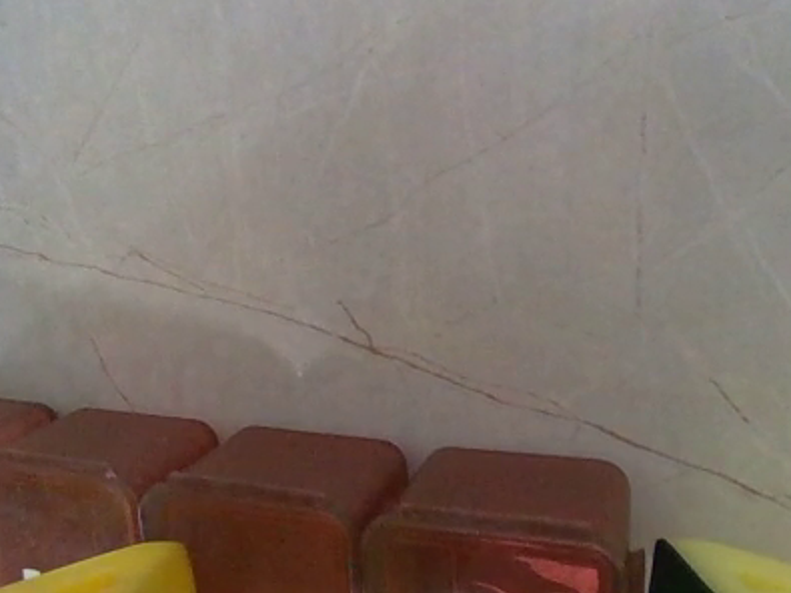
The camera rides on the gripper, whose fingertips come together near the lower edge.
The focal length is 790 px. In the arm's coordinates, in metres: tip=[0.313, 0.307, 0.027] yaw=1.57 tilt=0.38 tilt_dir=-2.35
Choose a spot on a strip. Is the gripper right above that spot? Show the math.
Strip: pixel (501, 581)
Where the gripper would land: (423, 580)
Offset right in the image ≈ 0.010 m
Offset up in the image ≈ 0.006 m
Image right, in the arm's axes = (cos(yaw), sin(yaw)) = (cos(1.57), sin(1.57)) = (0.001, 1.000)
Image up, in the arm's axes = (-sin(yaw), cos(yaw)) = (-1.000, 0.001)
Move = offset right × image right + offset up × image up = 0.010 × (0.001, 1.000) + 0.006 × (-1.000, 0.001) = (-0.006, 0.010) m
Goal = tip + move = (0.313, 0.307) + (-0.006, 0.010) = (0.307, 0.317) m
Distance to move = √((-0.006)² + 0.010²) = 0.012 m
Lined up (within 0.02 m)? 0.012 < 0.02, so yes
